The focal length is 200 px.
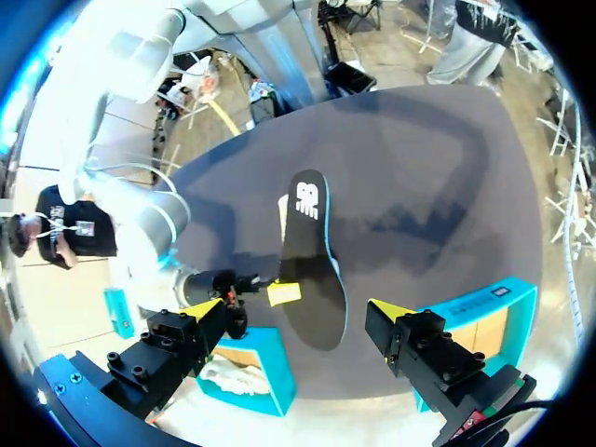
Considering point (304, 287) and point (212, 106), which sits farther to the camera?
point (212, 106)

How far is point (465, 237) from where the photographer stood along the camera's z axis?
384 millimetres

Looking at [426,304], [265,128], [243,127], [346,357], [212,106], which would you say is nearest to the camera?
[426,304]

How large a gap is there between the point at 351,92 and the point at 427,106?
0.605 m

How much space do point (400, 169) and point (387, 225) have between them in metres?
0.152

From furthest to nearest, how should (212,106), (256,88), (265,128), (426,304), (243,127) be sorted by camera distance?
(212,106), (243,127), (256,88), (265,128), (426,304)

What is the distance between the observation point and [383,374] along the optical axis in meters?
0.442

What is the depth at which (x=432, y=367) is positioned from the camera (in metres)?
0.039

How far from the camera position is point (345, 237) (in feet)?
1.622

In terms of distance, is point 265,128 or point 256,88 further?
point 256,88

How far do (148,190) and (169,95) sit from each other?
7.584 feet

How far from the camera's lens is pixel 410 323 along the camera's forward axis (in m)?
0.065

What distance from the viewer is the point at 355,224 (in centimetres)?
48.6

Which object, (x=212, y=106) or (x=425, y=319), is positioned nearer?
(x=425, y=319)

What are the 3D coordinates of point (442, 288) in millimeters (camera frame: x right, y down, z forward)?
(391, 160, 402)

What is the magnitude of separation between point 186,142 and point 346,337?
2.209 meters

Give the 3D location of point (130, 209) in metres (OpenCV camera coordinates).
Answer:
(-0.333, -0.037, 0.291)

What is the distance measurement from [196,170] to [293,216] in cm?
58.8

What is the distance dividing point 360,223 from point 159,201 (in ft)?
1.545

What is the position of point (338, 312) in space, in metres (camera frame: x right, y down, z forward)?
(0.053, 0.108, 0.232)

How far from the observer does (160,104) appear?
5.582 feet

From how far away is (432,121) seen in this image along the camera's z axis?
0.408 meters

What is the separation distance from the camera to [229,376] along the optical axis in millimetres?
513
